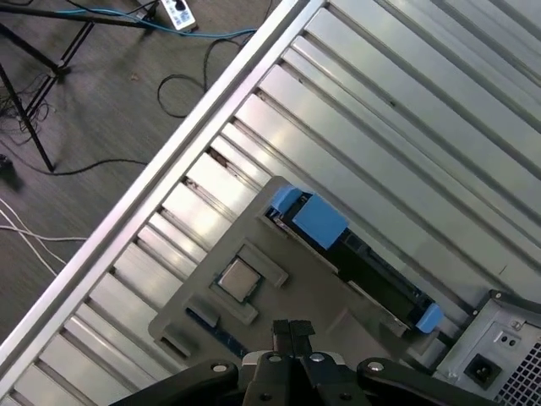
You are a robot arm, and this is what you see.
### From the camera's point of view, is the disk at (355, 254) or the grey stand at (304, 296) farther away? Reply in plain English.
The grey stand is the farther one.

### The case at (499, 355) to the disk at (355, 254), how far? Reply in plain English.
I get 22.3 cm.

### camera distance: the spot at (205, 370) less than the spot at (42, 241)? (Y/N)
Y.

### What depth does the camera see the case at (499, 355) at? Reply in plain English.
Around 30.3 cm.

### How far is the chip at (239, 279) from me, looking through this camera? Reply in plain English.
About 32.9 cm.

### From the camera, how far is the spot at (460, 48)? Reply in plain English.
About 35.7 cm from the camera.

### What's the distance from my viewpoint to the spot at (149, 52)? Reply in plain English.
Roughly 120.3 cm.

### Please report the distance between the lens and the spot at (288, 301). Reply in plain English.
33.6 cm from the camera.

